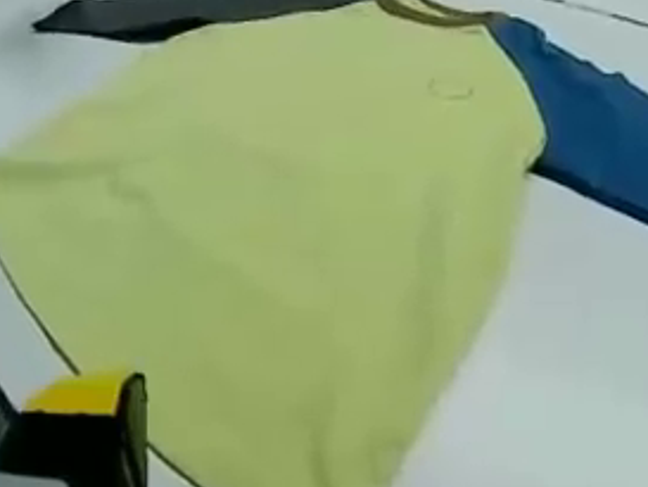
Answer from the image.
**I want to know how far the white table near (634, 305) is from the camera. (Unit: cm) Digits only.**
20

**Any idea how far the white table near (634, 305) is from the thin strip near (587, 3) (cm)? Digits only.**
39

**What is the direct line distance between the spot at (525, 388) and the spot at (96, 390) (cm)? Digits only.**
16

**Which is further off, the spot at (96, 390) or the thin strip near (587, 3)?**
thin strip near (587, 3)

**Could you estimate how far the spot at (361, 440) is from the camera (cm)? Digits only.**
18

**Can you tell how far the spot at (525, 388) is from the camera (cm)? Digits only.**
19

